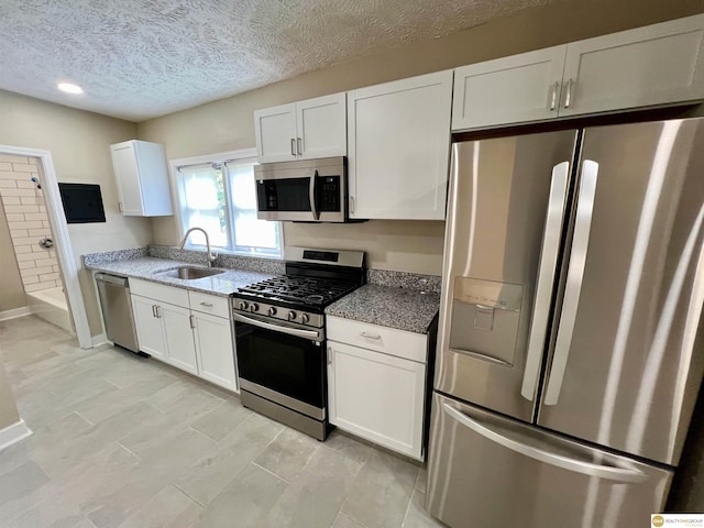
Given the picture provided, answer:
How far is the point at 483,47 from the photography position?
1.64 m

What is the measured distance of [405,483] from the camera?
161cm

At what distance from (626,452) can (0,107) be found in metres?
4.71

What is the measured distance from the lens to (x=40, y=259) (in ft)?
13.8

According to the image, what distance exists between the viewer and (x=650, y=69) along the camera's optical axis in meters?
1.08

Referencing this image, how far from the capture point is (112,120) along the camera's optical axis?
3186mm

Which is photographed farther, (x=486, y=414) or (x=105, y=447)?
(x=105, y=447)

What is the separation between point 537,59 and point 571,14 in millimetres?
508

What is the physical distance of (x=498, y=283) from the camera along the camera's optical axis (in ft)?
3.53

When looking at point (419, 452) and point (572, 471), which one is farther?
point (419, 452)

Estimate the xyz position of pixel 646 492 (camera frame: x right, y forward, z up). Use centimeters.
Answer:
(98, 94, -76)

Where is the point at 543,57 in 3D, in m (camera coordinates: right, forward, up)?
(0.85, 1.23, 0.91)

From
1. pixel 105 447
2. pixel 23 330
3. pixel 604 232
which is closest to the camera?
pixel 604 232

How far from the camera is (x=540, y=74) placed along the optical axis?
1.25 meters

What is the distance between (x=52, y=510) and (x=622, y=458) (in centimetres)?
261

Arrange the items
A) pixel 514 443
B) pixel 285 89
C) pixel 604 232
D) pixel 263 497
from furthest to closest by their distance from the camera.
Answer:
pixel 285 89 → pixel 263 497 → pixel 514 443 → pixel 604 232

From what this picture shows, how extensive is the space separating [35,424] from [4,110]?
265 centimetres

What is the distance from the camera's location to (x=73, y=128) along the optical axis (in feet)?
9.45

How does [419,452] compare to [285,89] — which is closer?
[419,452]

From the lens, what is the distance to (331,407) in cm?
182

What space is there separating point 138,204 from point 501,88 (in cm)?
354

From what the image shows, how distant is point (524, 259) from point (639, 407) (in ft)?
1.94

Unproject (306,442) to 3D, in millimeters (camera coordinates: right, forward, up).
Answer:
(-307, 1884, -1202)
